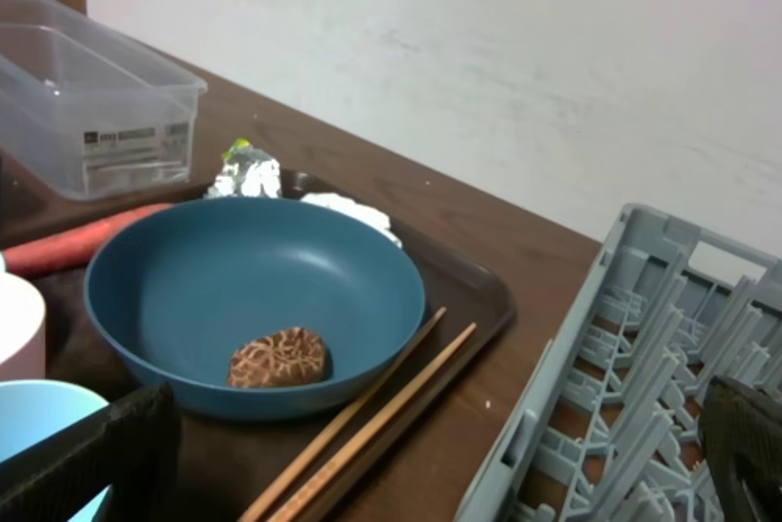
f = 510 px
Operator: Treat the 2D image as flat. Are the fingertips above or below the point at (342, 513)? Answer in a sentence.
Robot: In the 2D image, the fingertips are above the point at (342, 513).
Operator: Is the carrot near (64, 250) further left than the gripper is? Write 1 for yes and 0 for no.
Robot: 1
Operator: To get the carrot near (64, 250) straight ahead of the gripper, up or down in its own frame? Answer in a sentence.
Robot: In the gripper frame, pointing straight at the carrot near (64, 250) requires the gripper to move down.
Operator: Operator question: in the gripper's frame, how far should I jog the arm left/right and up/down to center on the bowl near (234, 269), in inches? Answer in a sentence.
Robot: The alignment correction needed for the bowl near (234, 269) in gripper coordinates is 6.3 in left and 4.3 in down.
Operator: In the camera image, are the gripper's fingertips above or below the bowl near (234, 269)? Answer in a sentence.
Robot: In the camera image, the gripper's fingertips are below the bowl near (234, 269).
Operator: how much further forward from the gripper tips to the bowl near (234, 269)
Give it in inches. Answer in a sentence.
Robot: Along the tool axis, the bowl near (234, 269) sits beyond the tool tip by 10.5 in.
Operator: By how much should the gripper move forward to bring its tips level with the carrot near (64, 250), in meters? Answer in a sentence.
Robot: In the pointing direction, the distance still to close between the jaws and the carrot near (64, 250) is 0.234 m.
